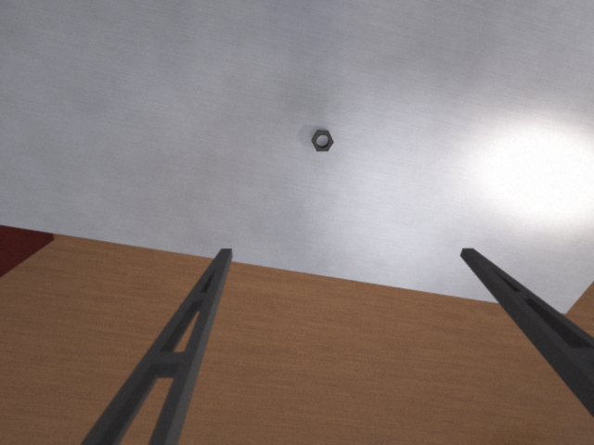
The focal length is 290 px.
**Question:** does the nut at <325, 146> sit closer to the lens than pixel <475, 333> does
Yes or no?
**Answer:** Yes

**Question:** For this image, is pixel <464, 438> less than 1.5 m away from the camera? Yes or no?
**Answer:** No

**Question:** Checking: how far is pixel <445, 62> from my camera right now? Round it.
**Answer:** 0.26 m

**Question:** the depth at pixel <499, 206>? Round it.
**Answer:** 0.33 m

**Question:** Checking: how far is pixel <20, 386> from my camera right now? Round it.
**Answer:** 1.69 m

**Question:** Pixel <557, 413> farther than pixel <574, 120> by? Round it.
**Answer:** 1.57 m

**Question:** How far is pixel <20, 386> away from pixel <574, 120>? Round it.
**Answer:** 2.59 m

